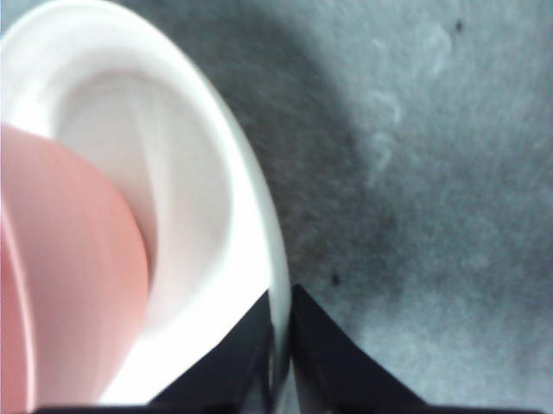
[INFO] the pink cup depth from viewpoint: 0.108 metres
